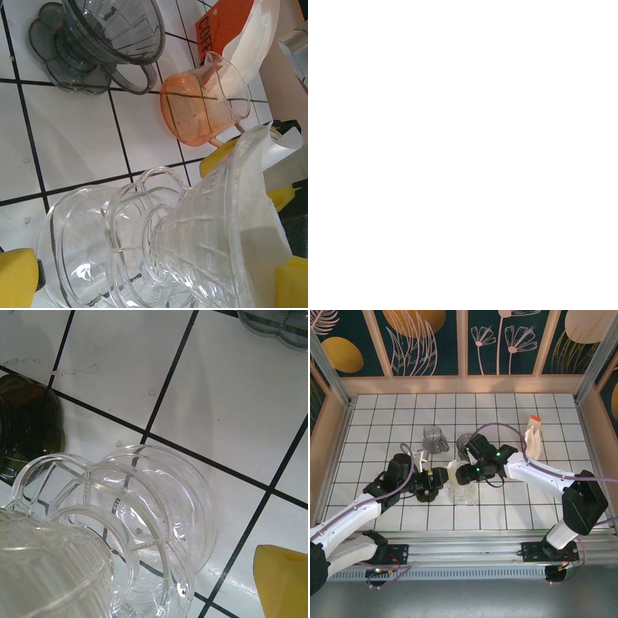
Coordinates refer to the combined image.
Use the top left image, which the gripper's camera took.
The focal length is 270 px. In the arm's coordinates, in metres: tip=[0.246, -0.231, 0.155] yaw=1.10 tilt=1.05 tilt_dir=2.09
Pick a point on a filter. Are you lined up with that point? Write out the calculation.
Filter: at (260, 203)
Spot straight below the gripper: (6, 261)
Offset right in the picture ≈ 0.017 m
Offset up in the picture ≈ 0.018 m
Picture right, in the arm's axes = (cos(yaw), sin(yaw)) = (cos(1.10), sin(1.10)) = (0.454, 0.891)
Picture up, in the arm's axes = (-sin(yaw), cos(yaw)) = (-0.891, 0.454)
Move = offset right * picture right + offset up * picture up = 0.017 * (0.454, 0.891) + 0.018 * (-0.891, 0.454) = (-0.008, 0.023) m
New position = tip + move = (0.246, -0.231) + (-0.008, 0.023) = (0.238, -0.208) m
Length of the move = sqrt((-0.008)^2 + 0.023^2) = 0.024 m
Lined up (within 0.02 m)? 0.024 >= 0.02, so no
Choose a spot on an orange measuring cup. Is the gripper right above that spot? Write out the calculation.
Orange measuring cup: at (196, 108)
Spot straight below the gripper: (6, 261)
Offset right in the picture ≈ 0.231 m
Offset up in the picture ≈ 0.217 m
Picture right, in the arm's axes = (cos(yaw), sin(yaw)) = (cos(1.10), sin(1.10)) = (0.454, 0.891)
Picture up, in the arm's axes = (-sin(yaw), cos(yaw)) = (-0.891, 0.454)
Move = offset right * picture right + offset up * picture up = 0.231 * (0.454, 0.891) + 0.217 * (-0.891, 0.454) = (-0.088, 0.304) m
New position = tip + move = (0.246, -0.231) + (-0.088, 0.304) = (0.158, 0.073) m
Length of the move = sqrt((-0.088)^2 + 0.304^2) = 0.316 m
Lined up (within 0.02 m)? 0.316 >= 0.02, so no
